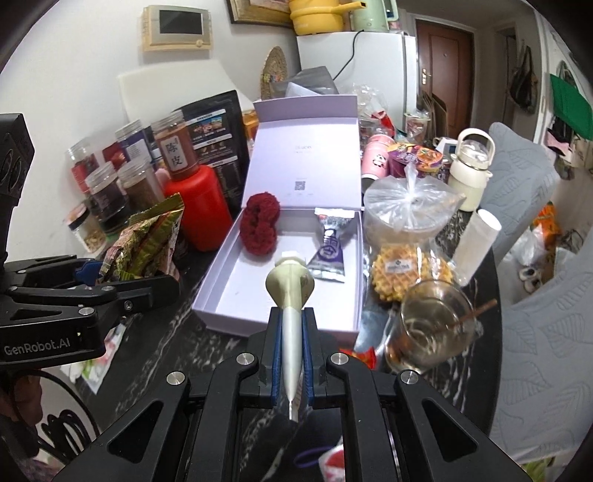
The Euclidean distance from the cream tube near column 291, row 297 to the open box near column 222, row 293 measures 276 mm.
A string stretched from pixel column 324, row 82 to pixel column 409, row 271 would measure 502 mm.
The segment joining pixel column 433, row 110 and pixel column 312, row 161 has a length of 754 mm.
